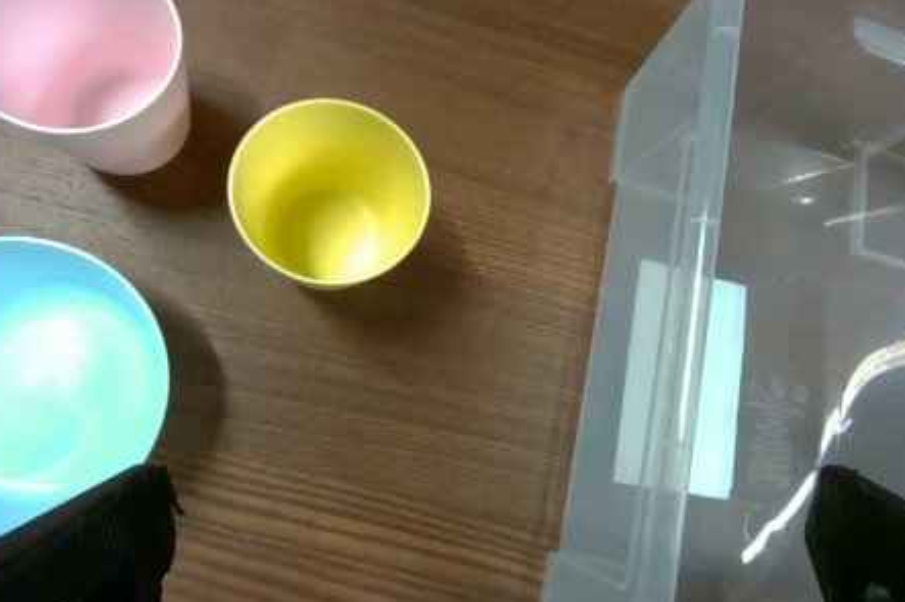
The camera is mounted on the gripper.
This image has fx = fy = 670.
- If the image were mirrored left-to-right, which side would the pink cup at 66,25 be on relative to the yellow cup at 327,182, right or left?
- Right.
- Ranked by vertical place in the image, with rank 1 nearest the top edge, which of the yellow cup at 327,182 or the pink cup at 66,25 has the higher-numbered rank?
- The yellow cup.
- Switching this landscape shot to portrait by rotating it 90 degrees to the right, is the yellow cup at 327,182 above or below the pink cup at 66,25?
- Below.
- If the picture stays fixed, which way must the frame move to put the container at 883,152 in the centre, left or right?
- Right.
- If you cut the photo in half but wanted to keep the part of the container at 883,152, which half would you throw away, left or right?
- Left.
